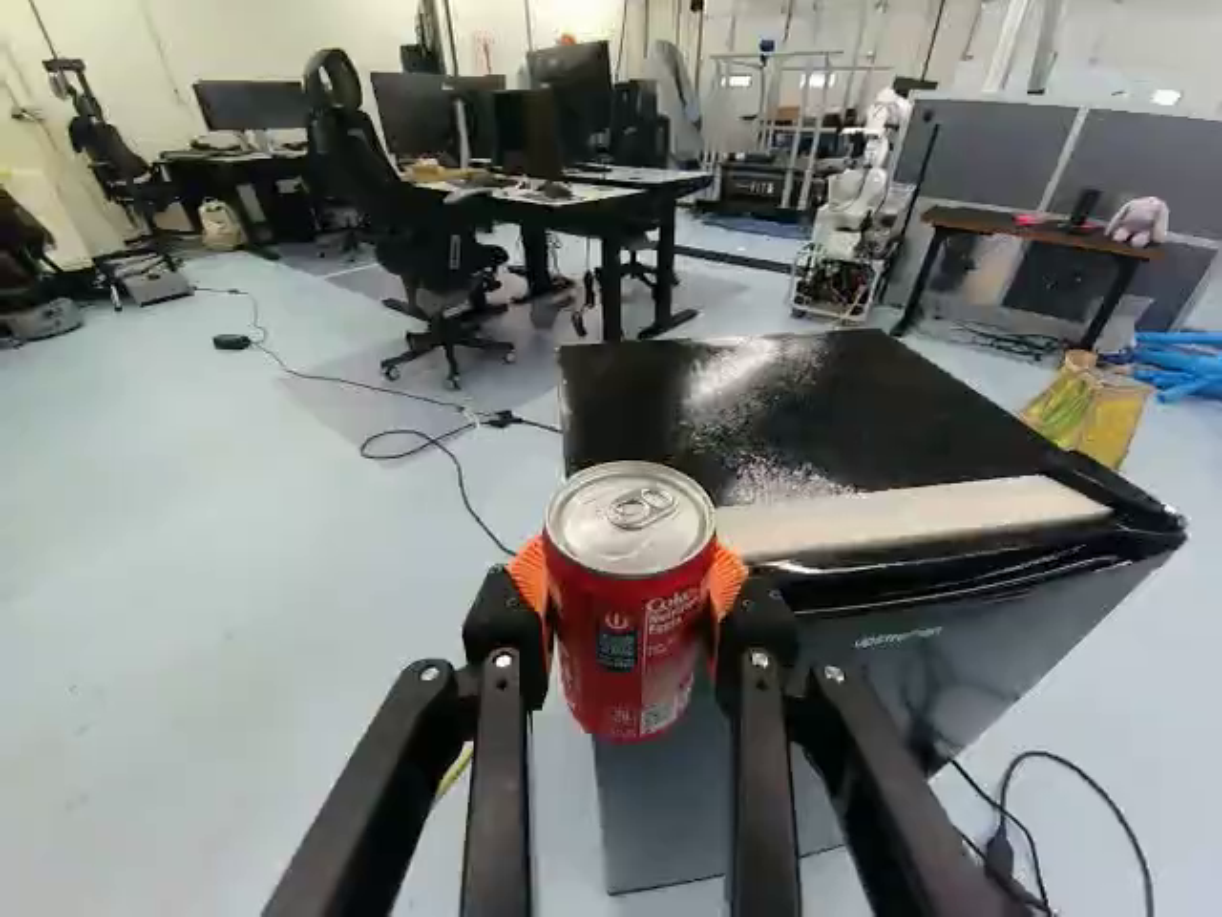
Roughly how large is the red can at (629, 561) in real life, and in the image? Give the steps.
Physical span: about 11.1 cm
Edges: (629, 463), (629, 740)
Span in the image = 740 - 463 = 277 px
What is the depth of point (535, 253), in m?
3.218
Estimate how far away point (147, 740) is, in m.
0.907
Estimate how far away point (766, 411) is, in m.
0.485
